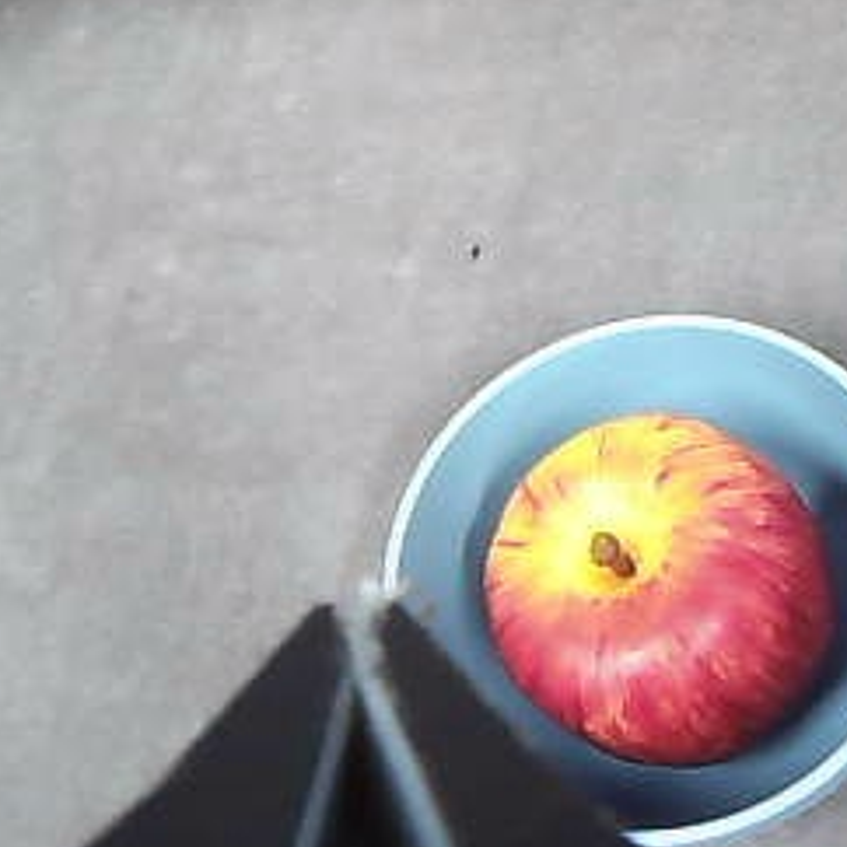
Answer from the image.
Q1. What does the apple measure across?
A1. 7.3cm

